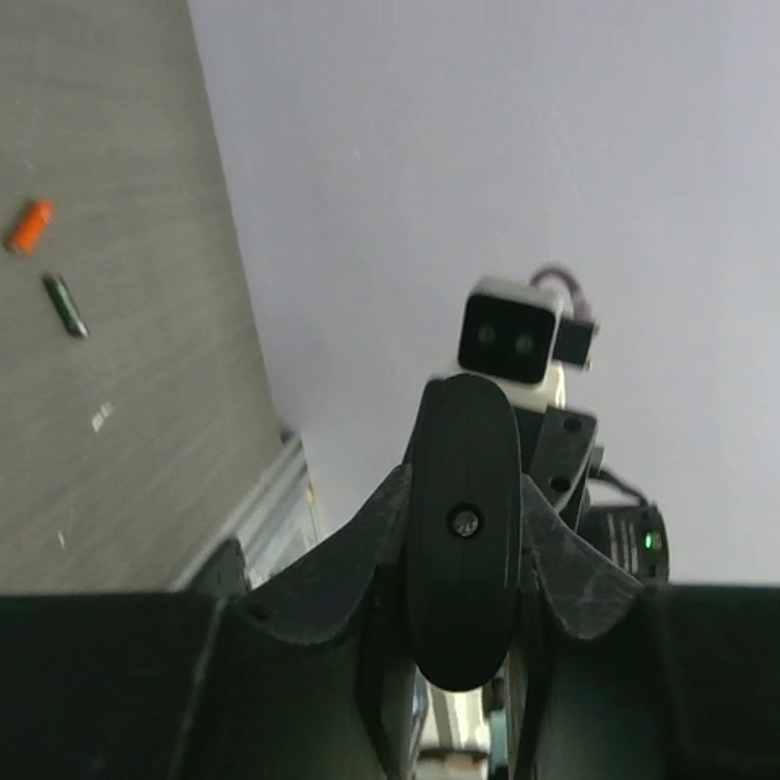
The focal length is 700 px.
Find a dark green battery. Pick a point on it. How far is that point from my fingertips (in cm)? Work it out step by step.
Where the fingertips would meet: pixel (454, 478), depth ≈ 14.9 cm
Dark green battery: pixel (56, 285), depth ≈ 44.3 cm
Ahead = object depth - fingertip depth = 44.3 - 14.9 = 29.4 cm
Right of the fingertips ≈ -26.0 cm
Down from the fingertips ≈ -8.6 cm
Distance = √(ahead² + right² + down²) = √(29.4² + (-26.0)² + (-8.6)²) = 40.2 cm
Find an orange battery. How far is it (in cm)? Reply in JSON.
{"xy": [21, 239], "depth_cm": 41.2}
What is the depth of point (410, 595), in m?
0.093
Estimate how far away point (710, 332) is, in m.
0.752
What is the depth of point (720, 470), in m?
0.807
